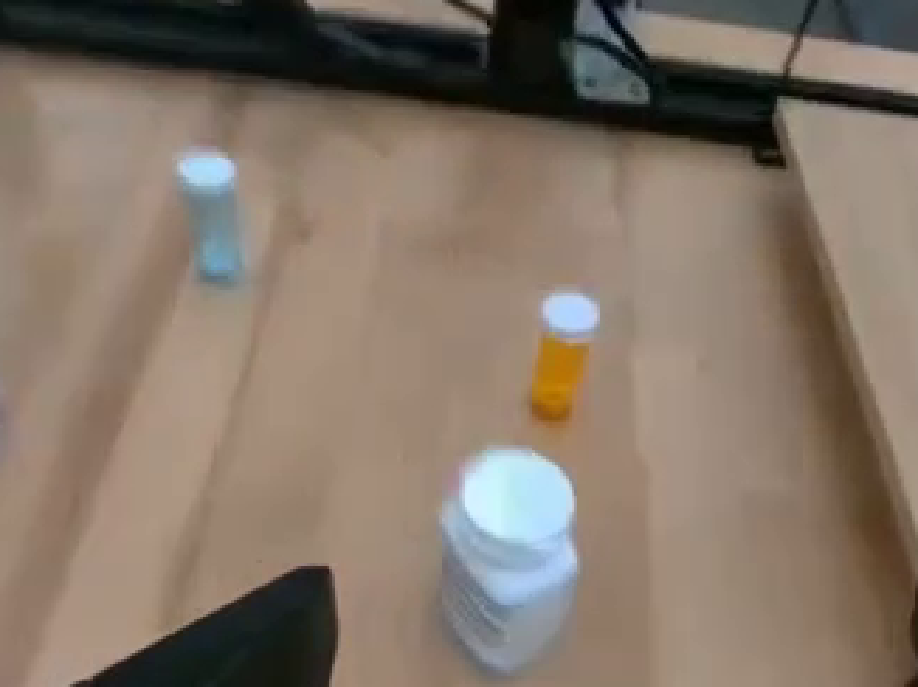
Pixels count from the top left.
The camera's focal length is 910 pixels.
<question>Would pushing the small orange bottle at [573, 313] to the right, as seen from the camera, move it toward the small pale blue bottle at [204, 170]?</question>
<answer>No</answer>
<question>If arms enter from the left and right edges of the photo and the nearer arm always does the grasp, should the right arm take the small pale blue bottle at [204, 170]?</question>
<answer>No</answer>
<question>After mirroring the image left-to-right, which would appear higher, the small pale blue bottle at [204, 170] or the white bottle at [511, 508]?</question>
<answer>The small pale blue bottle</answer>
